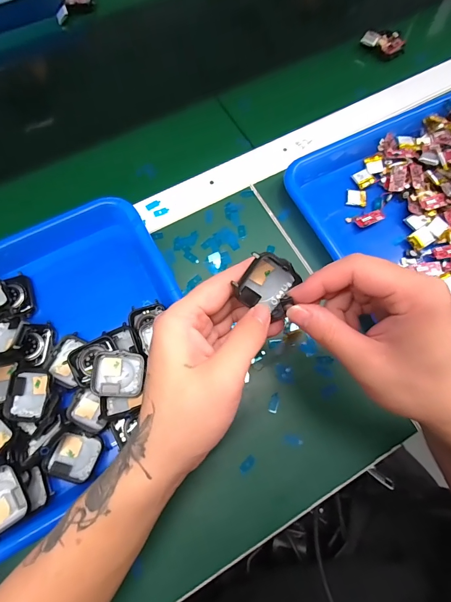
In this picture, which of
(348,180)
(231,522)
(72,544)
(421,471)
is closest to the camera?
(72,544)

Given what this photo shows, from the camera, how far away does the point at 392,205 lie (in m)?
0.364

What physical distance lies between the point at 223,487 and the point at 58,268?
0.854 ft

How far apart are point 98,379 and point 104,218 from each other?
0.515ft

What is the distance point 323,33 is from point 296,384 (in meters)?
1.281

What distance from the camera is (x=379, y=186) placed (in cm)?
37.2

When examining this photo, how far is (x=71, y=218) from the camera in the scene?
12.86 inches

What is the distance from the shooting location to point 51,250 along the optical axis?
333 millimetres

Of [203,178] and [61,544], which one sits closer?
[61,544]

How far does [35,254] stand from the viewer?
0.328m

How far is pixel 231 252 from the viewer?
353 millimetres

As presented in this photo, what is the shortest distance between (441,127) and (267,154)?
0.648 ft

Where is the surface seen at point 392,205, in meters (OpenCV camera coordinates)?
(0.183, -0.105, 0.364)

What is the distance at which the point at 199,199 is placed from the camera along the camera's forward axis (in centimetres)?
36.8

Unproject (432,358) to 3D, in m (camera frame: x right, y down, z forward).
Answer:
(0.113, 0.031, 0.180)

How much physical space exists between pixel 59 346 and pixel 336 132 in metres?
0.380

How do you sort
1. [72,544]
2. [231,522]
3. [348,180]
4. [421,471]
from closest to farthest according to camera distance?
[72,544] < [231,522] < [421,471] < [348,180]

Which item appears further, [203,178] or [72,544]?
[203,178]

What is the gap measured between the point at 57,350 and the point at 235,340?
0.194 m

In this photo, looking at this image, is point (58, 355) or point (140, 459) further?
point (58, 355)

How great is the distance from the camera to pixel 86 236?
0.335 m

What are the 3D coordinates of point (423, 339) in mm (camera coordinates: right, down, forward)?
(108, 21, 181)

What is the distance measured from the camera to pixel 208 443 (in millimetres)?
183
